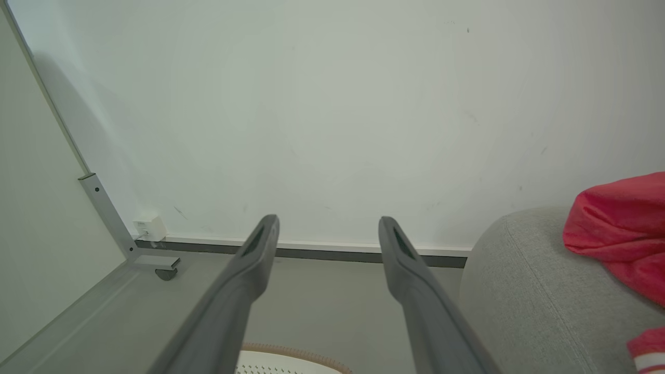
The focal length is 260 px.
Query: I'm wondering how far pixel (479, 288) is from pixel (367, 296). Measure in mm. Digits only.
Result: 375
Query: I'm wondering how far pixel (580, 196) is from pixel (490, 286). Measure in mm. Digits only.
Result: 158
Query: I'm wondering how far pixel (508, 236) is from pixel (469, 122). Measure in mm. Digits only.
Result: 300
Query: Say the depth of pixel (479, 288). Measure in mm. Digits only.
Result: 381
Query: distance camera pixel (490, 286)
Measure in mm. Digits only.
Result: 352
